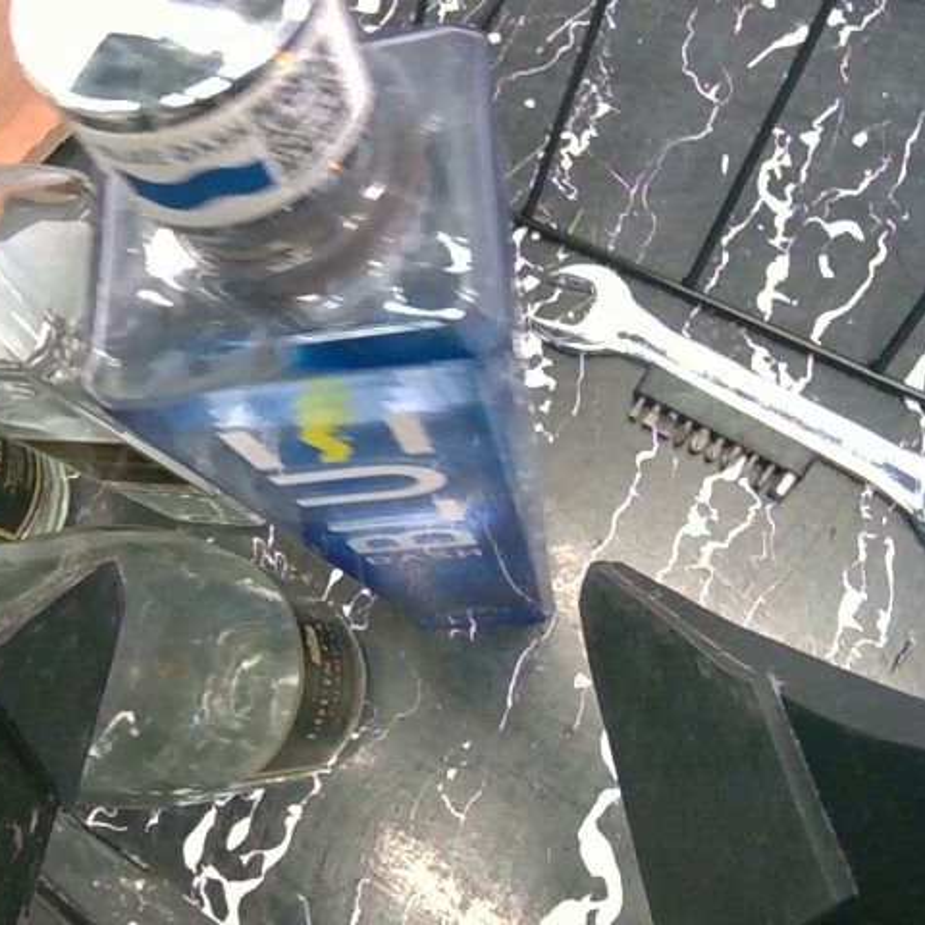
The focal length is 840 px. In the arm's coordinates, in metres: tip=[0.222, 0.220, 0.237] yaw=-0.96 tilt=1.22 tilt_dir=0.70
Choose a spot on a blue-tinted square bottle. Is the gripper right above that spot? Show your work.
Blue-tinted square bottle: pixel (332, 396)
Where the gripper would land: (480, 682)
Error right in the image: about 0.009 m, ignoring height (the point only appears left of the landing spot because of the viewpoint)
Error up in the image: about 0.016 m
Image right, in the arm's axes = (cos(yaw), sin(yaw)) = (cos(-0.96), sin(-0.96)) = (0.574, -0.819)
Image up, in the arm's axes = (-sin(yaw), cos(yaw)) = (0.819, 0.574)
Move = error right * image right + error up * image up = 0.009 * (0.574, -0.819) + 0.016 * (0.819, 0.574) = (0.018, 0.002) m
Target = tip + move = (0.222, 0.220) + (0.018, 0.002) = (0.240, 0.222) m
Distance to move = sqrt(0.018^2 + 0.002^2) = 0.018 m
Lined up (within 0.02 m)? 0.018 < 0.02, so yes
